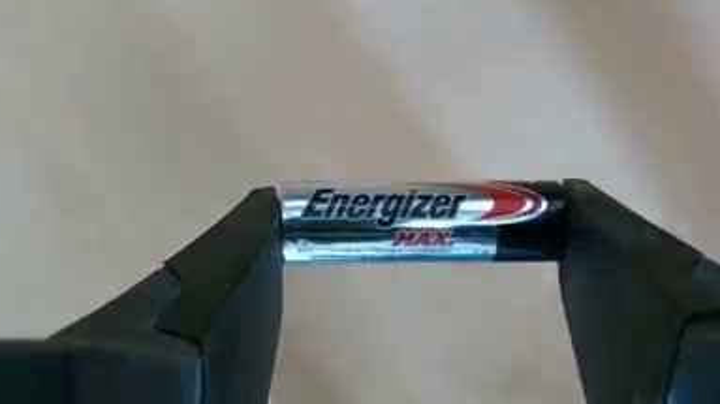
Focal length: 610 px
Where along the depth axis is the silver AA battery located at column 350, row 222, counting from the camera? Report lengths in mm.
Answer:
around 97 mm
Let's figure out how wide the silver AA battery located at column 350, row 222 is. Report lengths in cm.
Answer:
around 1.2 cm
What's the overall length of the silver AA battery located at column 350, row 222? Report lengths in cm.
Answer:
around 3.9 cm
